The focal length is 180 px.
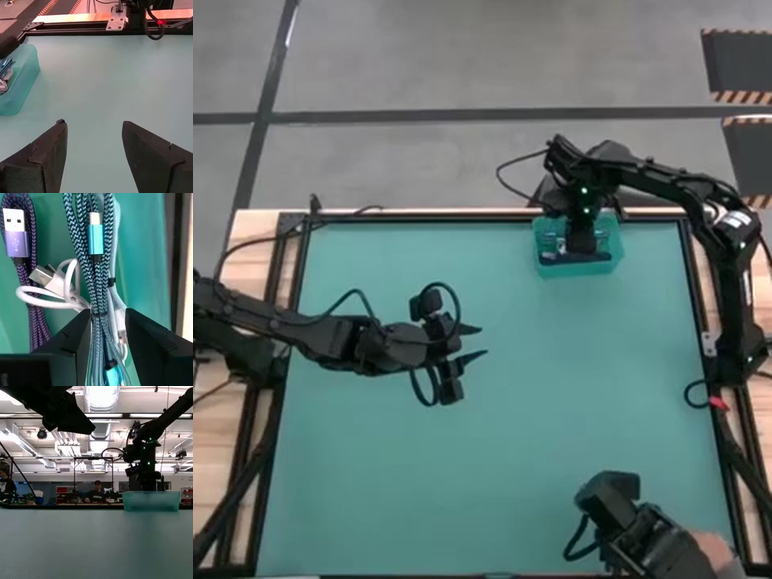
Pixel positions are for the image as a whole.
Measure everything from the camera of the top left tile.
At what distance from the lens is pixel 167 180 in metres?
0.065

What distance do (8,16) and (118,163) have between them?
3.469 metres

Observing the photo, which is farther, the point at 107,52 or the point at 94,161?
the point at 107,52

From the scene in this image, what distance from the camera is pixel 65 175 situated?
0.272 m

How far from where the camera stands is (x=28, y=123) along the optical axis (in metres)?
0.348

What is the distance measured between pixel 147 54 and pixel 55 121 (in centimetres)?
28.4

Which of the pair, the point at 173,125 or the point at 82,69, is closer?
the point at 173,125

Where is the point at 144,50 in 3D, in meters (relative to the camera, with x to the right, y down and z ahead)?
(0.123, -0.118, 0.471)

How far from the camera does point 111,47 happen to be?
1.633 feet

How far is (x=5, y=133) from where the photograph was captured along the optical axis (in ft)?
1.101

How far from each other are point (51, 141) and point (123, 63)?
39.3 cm

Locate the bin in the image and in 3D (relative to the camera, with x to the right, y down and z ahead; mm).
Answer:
(14, 95), at (-167, -2, 348)

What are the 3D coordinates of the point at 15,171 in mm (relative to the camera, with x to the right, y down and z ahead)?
(-18, 16, 37)

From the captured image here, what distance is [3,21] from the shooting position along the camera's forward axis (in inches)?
112.19

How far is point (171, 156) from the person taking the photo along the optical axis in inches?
2.61

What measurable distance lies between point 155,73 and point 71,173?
0.277 m

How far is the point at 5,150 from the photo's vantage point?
310 mm

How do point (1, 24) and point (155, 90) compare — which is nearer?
point (155, 90)
